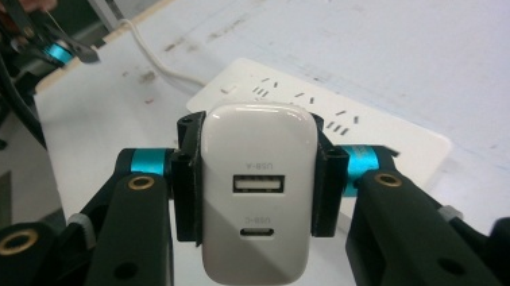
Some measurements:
[request] What depth direction, closer to the camera or farther from it, takes the power strip to the white charger?
[reply] closer
[request] In the robot's view, is the white charger wider than 2 cm? Reply YES or NO.
[reply] YES.
[request] The power strip is the goal: which vertical direction on screen gets the white charger there?
[reply] up
